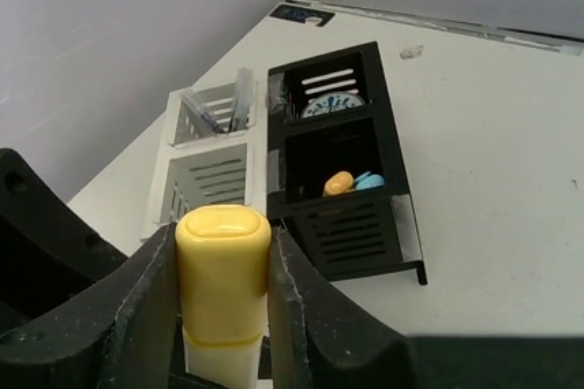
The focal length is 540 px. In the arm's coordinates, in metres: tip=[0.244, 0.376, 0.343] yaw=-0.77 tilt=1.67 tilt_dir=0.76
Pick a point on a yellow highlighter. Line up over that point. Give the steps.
Yellow highlighter: pixel (224, 239)
Where the gripper would land: (224, 242)
Error right in the image ~ 0.007 m
Error up in the image ~ -0.014 m
Image right, in the arm's axes = (cos(yaw), sin(yaw)) = (cos(-0.77), sin(-0.77)) = (0.718, -0.696)
Image up, in the arm's axes = (-sin(yaw), cos(yaw)) = (0.696, 0.718)
Move = error right * image right + error up * image up = 0.007 * (0.718, -0.696) + (-0.014) * (0.696, 0.718) = (-0.005, -0.015) m
Goal = tip + move = (0.244, 0.376) + (-0.005, -0.015) = (0.239, 0.361) m
Distance to move = sqrt((-0.005)**2 + (-0.015)**2) = 0.016 m
Already lined up (within 0.02 m)? 0.016 < 0.02, so yes
